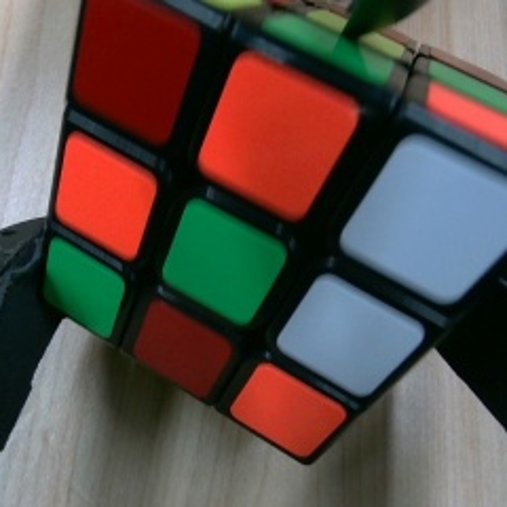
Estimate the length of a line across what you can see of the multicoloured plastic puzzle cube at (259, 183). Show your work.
Actual size ≈ 5.3 cm
Edge pixels: (75, 70), (467, 311)
Size in the image = √((467 − 75)² + (311 − 70)²) = 460 px
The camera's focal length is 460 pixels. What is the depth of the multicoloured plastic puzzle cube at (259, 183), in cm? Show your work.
Distance from the camera = focal length × actual size / size in the image = 460 × 5.3 / 460 = 5.3 cm
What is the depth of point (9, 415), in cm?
6.7
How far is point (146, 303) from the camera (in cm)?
6.9
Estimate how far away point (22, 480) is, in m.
0.10
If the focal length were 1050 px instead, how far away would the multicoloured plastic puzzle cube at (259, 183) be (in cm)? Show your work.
Distance from the camera = focal length × actual size / size in the image = 1050 × 5.3 / 460 = 12.1 cm
